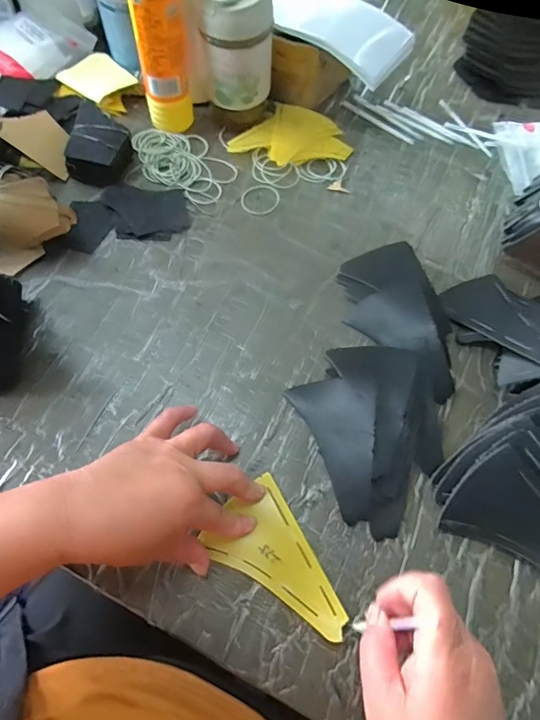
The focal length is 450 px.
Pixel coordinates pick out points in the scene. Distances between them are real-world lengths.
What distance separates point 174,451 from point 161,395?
0.296 feet

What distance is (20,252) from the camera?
1.522 feet

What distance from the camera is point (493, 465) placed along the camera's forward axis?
0.374 metres

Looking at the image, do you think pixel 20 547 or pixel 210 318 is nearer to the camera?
pixel 20 547

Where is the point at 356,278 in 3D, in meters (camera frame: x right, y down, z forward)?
(0.090, -0.086, 0.467)

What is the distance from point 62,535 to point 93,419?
0.139 meters

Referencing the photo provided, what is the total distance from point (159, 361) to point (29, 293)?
0.520 ft

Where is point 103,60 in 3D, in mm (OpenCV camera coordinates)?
(-225, -405, 573)

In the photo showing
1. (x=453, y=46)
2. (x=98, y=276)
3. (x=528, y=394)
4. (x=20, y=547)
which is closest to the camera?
(x=20, y=547)

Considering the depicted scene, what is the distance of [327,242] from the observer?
0.494m

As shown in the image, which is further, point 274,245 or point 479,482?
point 274,245

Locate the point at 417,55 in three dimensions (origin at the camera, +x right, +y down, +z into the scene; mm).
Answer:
(211, -437, 629)

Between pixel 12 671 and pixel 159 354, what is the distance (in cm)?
28.8

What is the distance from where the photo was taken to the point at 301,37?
491mm

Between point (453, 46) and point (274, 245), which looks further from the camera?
point (453, 46)

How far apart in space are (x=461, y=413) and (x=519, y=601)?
15.0cm

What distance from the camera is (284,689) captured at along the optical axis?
32.8 cm

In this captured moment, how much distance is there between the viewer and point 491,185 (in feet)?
1.754

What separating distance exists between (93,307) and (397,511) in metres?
0.345

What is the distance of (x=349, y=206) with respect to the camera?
51.6cm

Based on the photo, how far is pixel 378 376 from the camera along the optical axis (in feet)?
1.366

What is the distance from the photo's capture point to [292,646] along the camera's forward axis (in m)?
0.340

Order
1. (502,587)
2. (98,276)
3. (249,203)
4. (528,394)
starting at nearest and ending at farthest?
(502,587) < (528,394) < (98,276) < (249,203)
